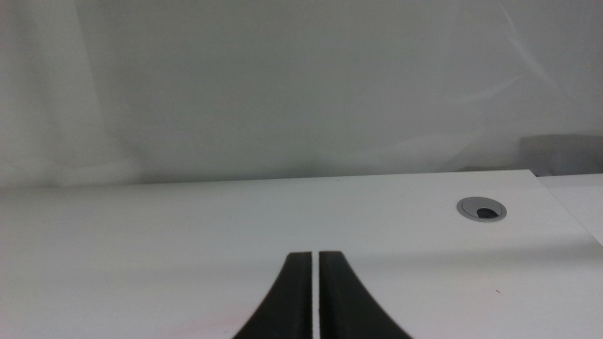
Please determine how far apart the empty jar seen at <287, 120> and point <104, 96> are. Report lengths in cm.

empty jar not visible

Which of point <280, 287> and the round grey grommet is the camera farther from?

the round grey grommet

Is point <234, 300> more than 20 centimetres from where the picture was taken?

yes

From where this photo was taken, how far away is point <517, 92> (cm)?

about 58.4 centimetres

